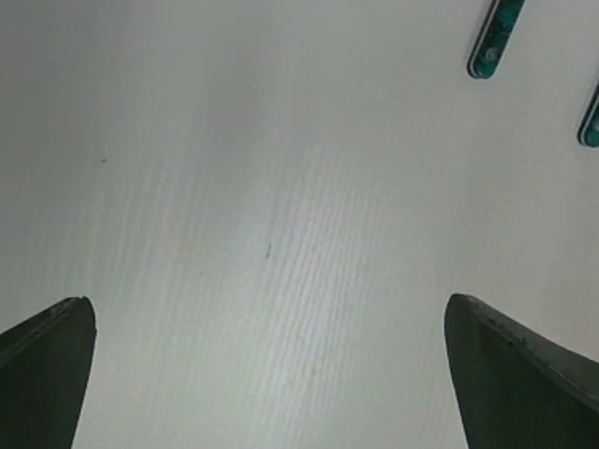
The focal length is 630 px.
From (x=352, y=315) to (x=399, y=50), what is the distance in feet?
0.425

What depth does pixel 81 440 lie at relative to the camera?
28.0 centimetres

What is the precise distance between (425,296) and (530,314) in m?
0.067

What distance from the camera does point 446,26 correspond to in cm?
30.7

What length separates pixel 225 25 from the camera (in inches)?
10.69

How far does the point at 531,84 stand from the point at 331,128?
0.112 meters

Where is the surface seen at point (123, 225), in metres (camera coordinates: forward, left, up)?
(0.271, 0.077, 0.000)

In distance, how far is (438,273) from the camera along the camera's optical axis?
0.327m

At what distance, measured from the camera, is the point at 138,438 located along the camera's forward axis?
288 millimetres

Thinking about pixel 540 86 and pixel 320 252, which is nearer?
pixel 320 252

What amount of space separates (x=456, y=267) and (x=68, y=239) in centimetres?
19.1

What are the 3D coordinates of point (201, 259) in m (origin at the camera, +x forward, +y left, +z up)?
(0.285, 0.045, -0.016)

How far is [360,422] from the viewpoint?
1.071 ft

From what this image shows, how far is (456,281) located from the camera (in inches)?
13.06

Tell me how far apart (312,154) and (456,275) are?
10.2cm

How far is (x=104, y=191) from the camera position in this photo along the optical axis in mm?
266

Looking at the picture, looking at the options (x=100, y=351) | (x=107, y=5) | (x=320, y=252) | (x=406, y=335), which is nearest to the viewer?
(x=107, y=5)

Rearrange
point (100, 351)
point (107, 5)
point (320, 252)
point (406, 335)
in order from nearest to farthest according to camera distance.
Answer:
point (107, 5) → point (100, 351) → point (320, 252) → point (406, 335)

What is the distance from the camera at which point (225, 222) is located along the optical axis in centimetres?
28.6

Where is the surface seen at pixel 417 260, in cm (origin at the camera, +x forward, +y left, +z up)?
(32.2, -5.9, -1.8)

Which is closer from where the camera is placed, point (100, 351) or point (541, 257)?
point (100, 351)

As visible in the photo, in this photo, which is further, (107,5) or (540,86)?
(540,86)

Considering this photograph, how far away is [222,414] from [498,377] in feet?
0.686
